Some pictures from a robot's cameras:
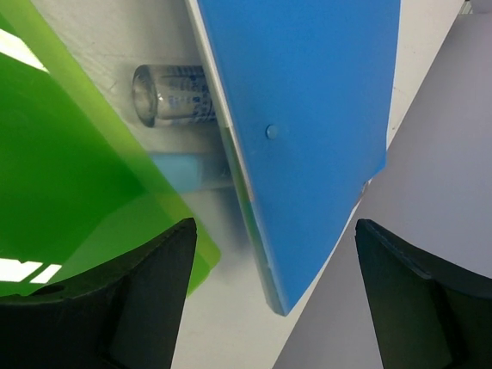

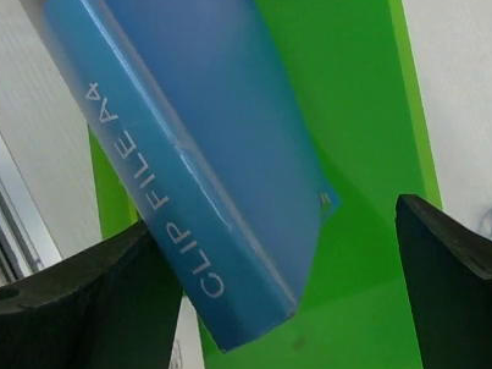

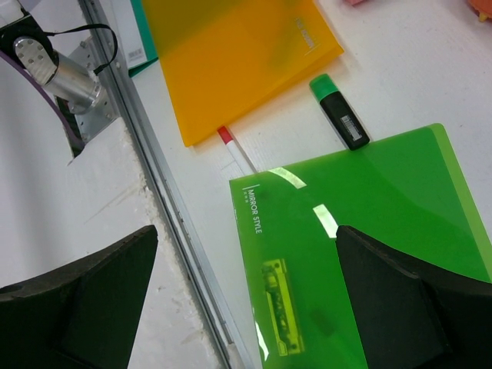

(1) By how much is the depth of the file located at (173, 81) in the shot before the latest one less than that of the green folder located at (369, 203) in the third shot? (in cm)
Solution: 20.9
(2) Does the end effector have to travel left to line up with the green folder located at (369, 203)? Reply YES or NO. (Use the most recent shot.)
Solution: NO
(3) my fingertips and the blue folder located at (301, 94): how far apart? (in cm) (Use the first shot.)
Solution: 8.8
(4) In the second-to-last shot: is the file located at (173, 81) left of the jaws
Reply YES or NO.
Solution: YES
